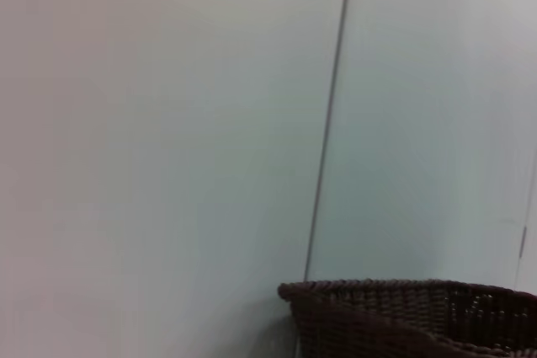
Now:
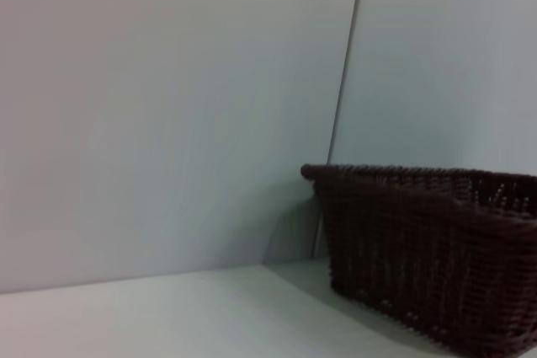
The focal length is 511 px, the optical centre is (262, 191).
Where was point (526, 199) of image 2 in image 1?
[501, 312]
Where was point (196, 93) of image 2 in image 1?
[173, 218]
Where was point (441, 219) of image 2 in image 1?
[417, 352]
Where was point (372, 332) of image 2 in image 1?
out of view
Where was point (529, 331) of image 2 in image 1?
out of view
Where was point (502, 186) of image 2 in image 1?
[477, 298]
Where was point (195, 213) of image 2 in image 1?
[169, 338]
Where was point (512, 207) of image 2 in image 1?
[488, 321]
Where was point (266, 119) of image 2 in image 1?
[242, 239]
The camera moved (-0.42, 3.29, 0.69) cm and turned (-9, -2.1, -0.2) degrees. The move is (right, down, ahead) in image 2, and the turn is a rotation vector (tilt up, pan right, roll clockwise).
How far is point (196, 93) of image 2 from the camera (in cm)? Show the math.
Same point in image 1: (173, 218)
Lens distortion: small
Corrected for the turn = (173, 218) rotated by (9, 2.1, 0.2) degrees = (192, 137)
Shift in y = 137 - 93 = 44 px
Pixels from centre = 137 - 191 = -54 px
Depth = (focal length * move down - pixels from centre * move ahead) / shift = (511 * 3.29 - (-54) * 0.69) / 44 = (1681.19 - (-37.26)) / 44 = 1718.45 / 44 = 39.1 cm
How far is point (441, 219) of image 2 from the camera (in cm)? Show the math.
Same point in image 1: (417, 352)
Lens distortion: small
Corrected for the turn = (417, 352) rotated by (9, 2.1, 0.2) degrees = (431, 269)
Shift in y = 269 - 219 = 50 px
Pixels from centre = 269 - 191 = 78 px
Depth = (focal length * move down - pixels from centre * move ahead) / shift = (511 * 3.29 - 78 * 0.69) / 50 = (1681.19 - 53.82) / 50 = 1627.37 / 50 = 32.5 cm
